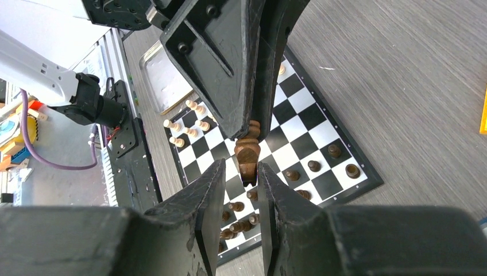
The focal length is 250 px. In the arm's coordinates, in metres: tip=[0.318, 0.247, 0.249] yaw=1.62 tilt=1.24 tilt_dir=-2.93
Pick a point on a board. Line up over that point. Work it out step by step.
Board: pixel (308, 129)
Going straight down, the gripper lands at: (239, 166)
Error right in the image: about 0.005 m
Error up in the image: about 0.098 m
Image right, in the arm's axes = (cos(yaw), sin(yaw)) = (cos(1.62), sin(1.62)) = (-0.049, 0.999)
Image up, in the arm's axes = (-sin(yaw), cos(yaw)) = (-0.999, -0.049)
Move = error right * image right + error up * image up = 0.005 * (-0.049, 0.999) + 0.098 * (-0.999, -0.049) = (-0.098, 0.000) m
New position = tip + move = (0.318, 0.247) + (-0.098, 0.000) = (0.220, 0.247) m
Length of the move = sqrt((-0.098)^2 + 0.000^2) = 0.098 m
Lined up to begin with (within 0.02 m)? 0.098 >= 0.02, so no
